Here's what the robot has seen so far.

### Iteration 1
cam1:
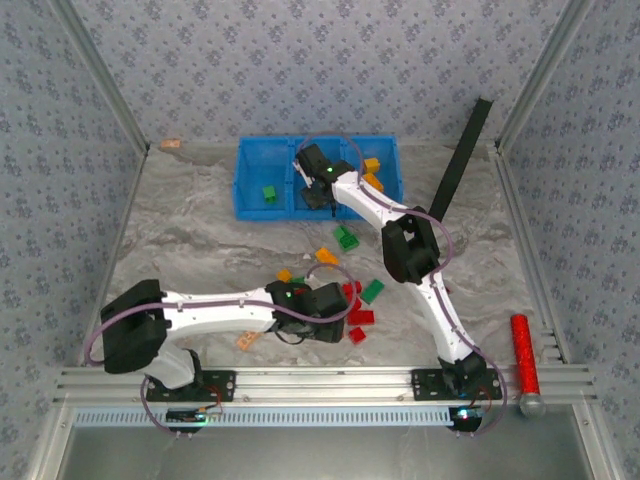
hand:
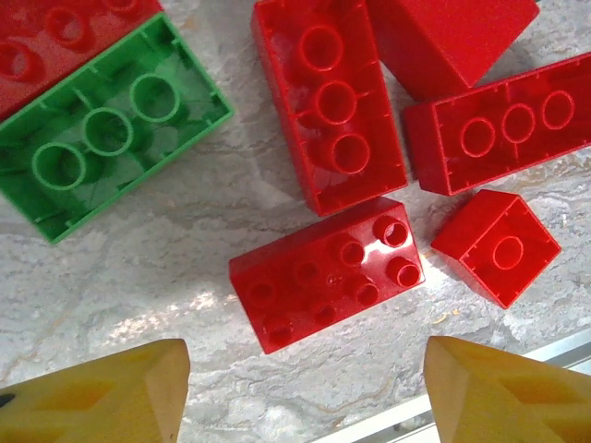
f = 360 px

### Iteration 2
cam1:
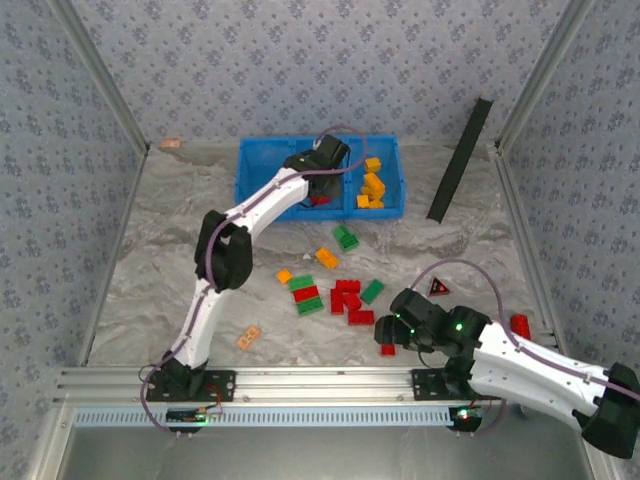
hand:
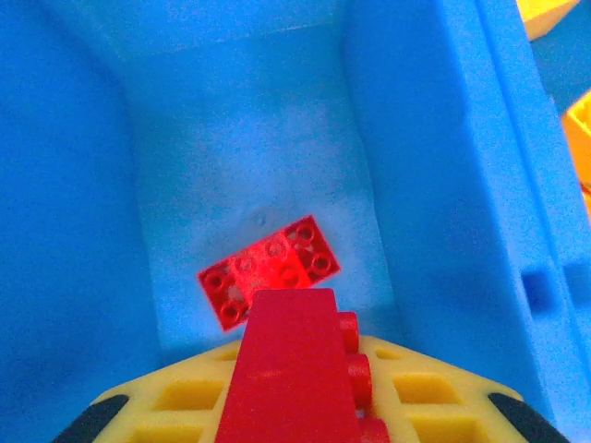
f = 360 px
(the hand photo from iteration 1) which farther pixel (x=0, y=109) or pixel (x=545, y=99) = pixel (x=545, y=99)
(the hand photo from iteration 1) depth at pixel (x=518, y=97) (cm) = 12.5
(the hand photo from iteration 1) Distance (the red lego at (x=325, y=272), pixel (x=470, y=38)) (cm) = 8.3
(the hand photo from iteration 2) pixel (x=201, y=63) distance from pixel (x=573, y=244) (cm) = 20.0
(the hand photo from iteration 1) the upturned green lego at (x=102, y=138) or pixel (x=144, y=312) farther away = pixel (x=144, y=312)
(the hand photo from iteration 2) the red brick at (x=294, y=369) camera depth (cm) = 6.3
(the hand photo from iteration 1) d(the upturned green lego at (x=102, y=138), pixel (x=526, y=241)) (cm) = 15.4
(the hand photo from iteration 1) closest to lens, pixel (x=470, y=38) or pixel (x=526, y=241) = pixel (x=470, y=38)
